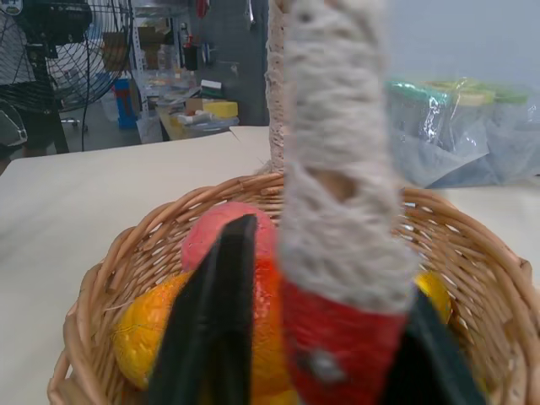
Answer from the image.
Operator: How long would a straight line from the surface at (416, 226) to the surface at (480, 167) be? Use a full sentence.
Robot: The segment joining the surface at (416, 226) and the surface at (480, 167) has a length of 288 millimeters.
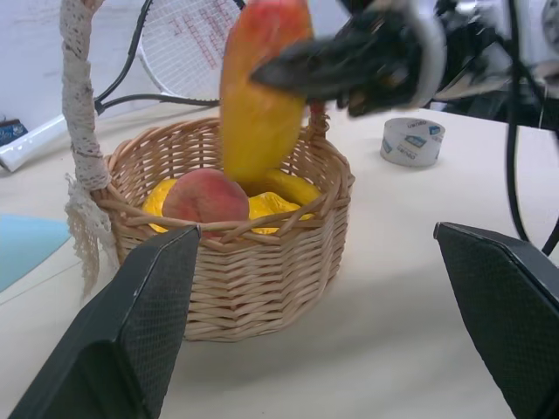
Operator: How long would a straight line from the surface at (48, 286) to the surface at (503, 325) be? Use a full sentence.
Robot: The segment joining the surface at (48, 286) and the surface at (503, 325) has a length of 346 millimeters.
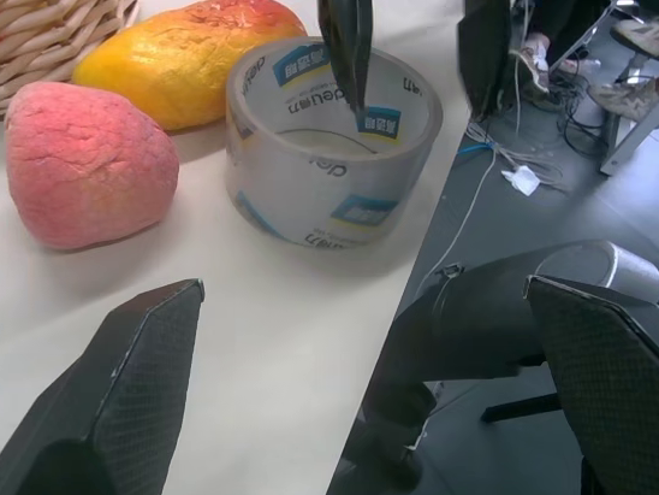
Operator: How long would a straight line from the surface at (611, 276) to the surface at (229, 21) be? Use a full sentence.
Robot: The segment joining the surface at (611, 276) and the surface at (229, 21) has a length of 290 millimeters.
